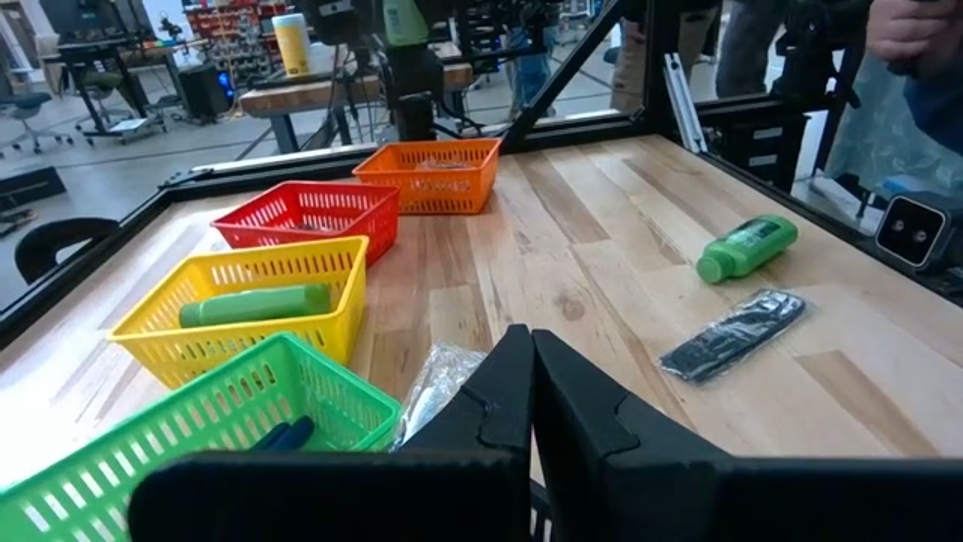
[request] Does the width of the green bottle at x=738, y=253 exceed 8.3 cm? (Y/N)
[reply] N
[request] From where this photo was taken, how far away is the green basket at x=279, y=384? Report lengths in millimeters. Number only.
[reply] 327
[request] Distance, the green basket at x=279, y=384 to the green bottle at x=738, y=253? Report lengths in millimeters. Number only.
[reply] 389
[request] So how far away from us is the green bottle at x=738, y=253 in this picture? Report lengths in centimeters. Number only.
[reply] 43.0
